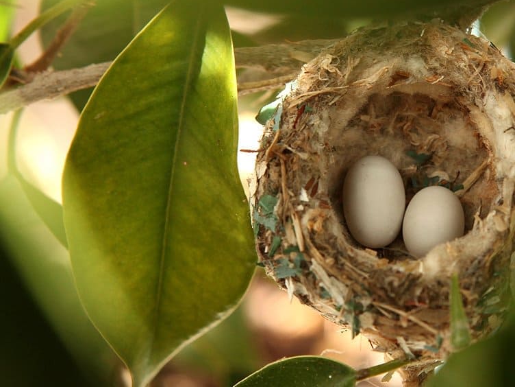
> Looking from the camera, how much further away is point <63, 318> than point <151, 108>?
~2.9 cm
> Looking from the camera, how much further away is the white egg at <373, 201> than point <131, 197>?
~2.5 cm
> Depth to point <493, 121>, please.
~11.5 cm
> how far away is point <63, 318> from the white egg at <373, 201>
~4.8 cm
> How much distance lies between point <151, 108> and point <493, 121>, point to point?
~4.2 cm
